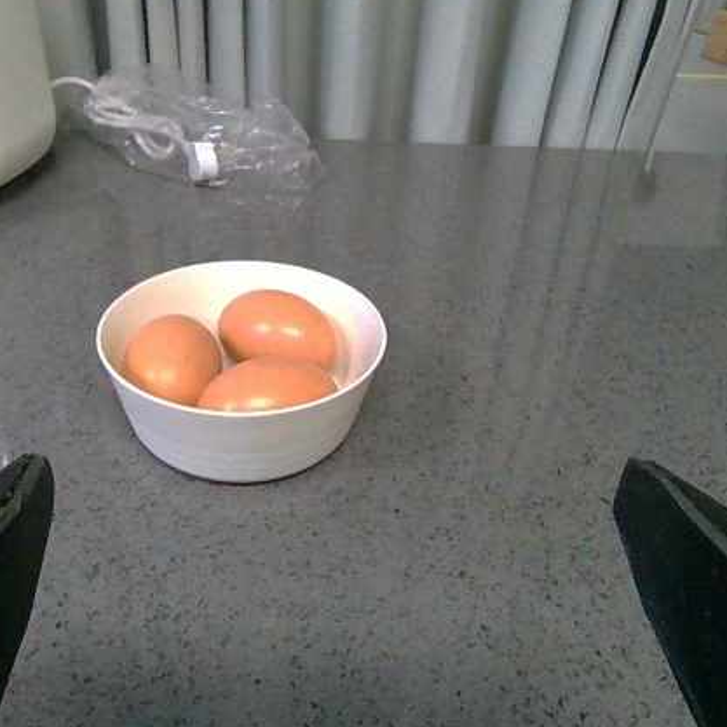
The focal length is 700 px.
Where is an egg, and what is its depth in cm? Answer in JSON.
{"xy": [255, 384], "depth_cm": 25.9}
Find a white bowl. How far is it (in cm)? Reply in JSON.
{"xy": [278, 443], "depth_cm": 25.2}
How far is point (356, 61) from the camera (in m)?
0.66
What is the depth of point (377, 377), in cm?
33.7
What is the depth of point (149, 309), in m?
0.31
